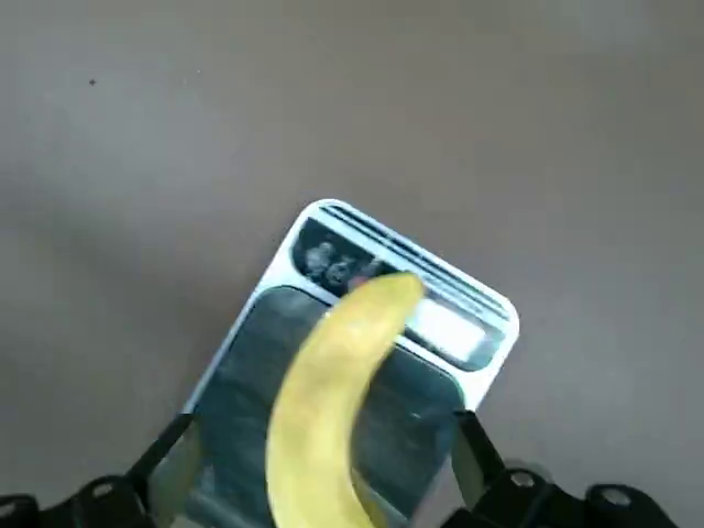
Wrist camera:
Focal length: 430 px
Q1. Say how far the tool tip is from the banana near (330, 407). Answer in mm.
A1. 59 millimetres

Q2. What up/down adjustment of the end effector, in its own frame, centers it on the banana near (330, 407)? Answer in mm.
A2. down by 23 millimetres

